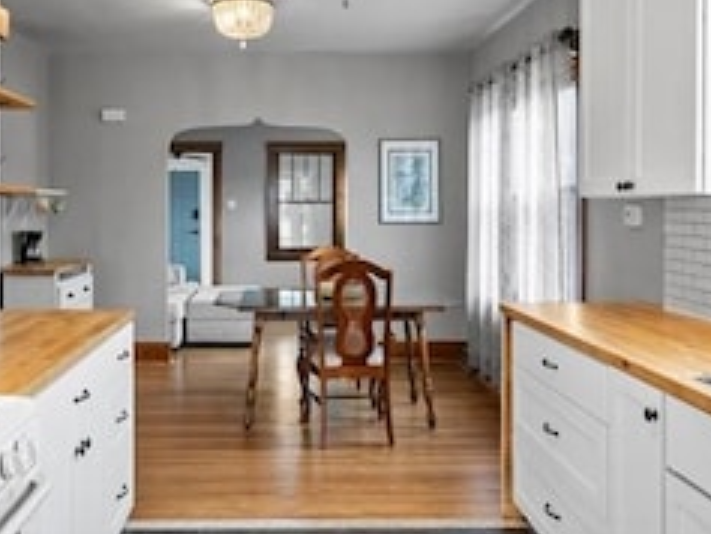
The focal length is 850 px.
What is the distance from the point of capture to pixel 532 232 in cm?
538

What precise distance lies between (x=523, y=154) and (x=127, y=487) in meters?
3.41

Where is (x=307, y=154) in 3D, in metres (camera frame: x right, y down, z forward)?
(-0.58, -1.32, 9.82)

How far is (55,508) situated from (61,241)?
535 cm

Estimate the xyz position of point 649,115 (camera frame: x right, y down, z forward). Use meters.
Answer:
(0.99, -0.53, 2.98)

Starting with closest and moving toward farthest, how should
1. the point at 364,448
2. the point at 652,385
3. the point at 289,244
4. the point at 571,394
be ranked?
the point at 652,385
the point at 571,394
the point at 364,448
the point at 289,244

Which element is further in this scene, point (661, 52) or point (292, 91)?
point (292, 91)

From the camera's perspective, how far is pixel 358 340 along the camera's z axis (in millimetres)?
4906

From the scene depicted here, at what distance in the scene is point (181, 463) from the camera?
4219 millimetres

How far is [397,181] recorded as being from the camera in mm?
7452

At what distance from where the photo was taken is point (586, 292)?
4634 mm

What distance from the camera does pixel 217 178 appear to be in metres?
9.81

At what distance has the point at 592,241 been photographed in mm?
4593

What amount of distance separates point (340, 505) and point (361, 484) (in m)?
0.31

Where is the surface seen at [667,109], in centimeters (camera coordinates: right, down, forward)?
(101, -52, 285)

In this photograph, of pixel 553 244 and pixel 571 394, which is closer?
pixel 571 394

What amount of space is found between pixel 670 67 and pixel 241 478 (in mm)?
2544

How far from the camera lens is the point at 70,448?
7.51 feet

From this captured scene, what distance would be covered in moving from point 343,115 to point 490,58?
53.9 inches

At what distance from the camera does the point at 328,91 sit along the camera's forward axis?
23.9 ft

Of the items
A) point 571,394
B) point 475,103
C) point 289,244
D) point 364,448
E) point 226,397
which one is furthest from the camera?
point 289,244

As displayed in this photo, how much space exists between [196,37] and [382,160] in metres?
1.93

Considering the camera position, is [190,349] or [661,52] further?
[190,349]
